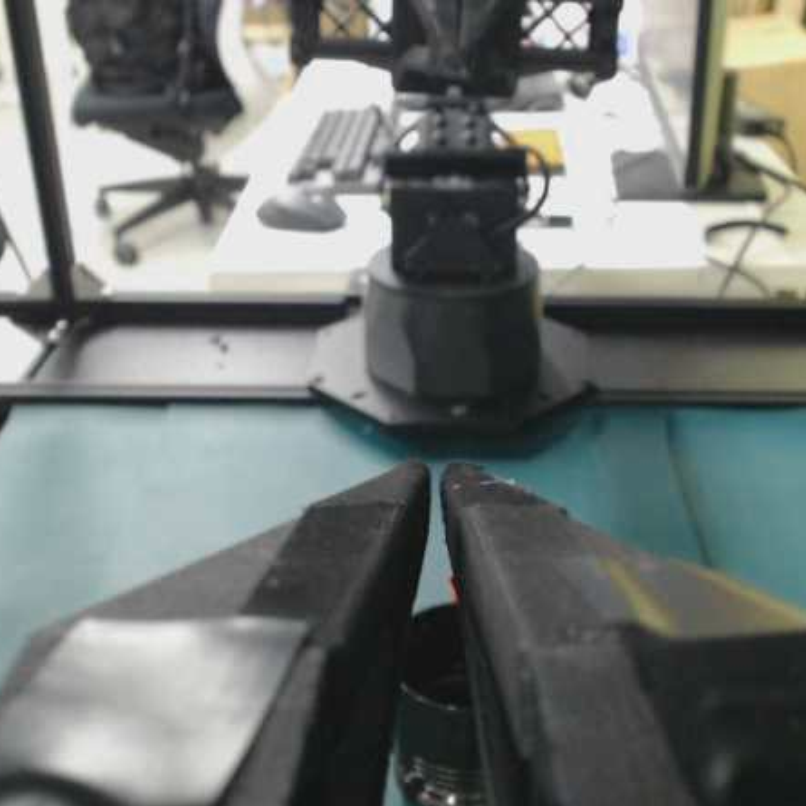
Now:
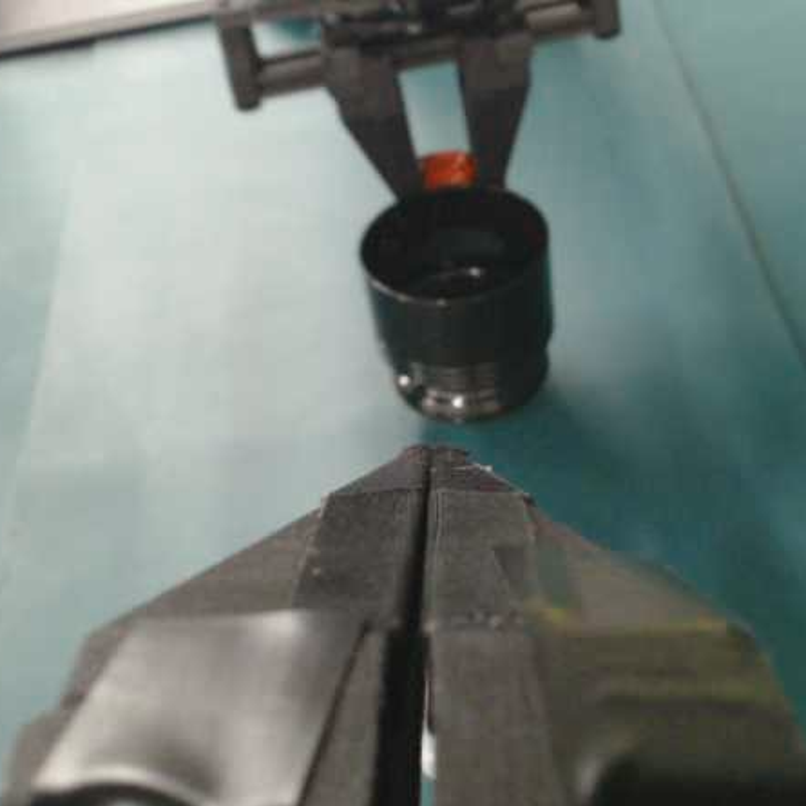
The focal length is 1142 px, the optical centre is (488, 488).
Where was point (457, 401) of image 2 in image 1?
[457, 797]
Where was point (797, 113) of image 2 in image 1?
[796, 577]
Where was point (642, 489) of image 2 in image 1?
out of view
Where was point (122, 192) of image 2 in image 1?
[166, 540]
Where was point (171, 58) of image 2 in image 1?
[235, 429]
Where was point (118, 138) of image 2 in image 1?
[173, 490]
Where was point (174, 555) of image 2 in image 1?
out of view
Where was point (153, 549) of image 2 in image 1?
out of view
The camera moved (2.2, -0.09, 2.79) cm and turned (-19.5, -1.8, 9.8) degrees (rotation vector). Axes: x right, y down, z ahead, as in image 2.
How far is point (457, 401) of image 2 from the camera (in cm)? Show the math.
In image 1: (457, 797)
Lens distortion: small
Without the rotation = (457, 797) rotated by (19.5, 1.8, -9.8) degrees = (512, 400)
Shift in x = 512 − 457 = 55 px
Pixels from centre = 512 − 488 = 24 px
Depth = (focal length × move right − pixels from centre × move ahead) / shift = (1142 × 2.2 − 24 × 2.79) / 55 = (2512.4 − 66.96) / 55 = 2445.44 / 55 = 44.5 cm
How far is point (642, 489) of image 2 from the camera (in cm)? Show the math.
In image 1: out of view, so can't triangulate
Depth ≈ 44.3 cm
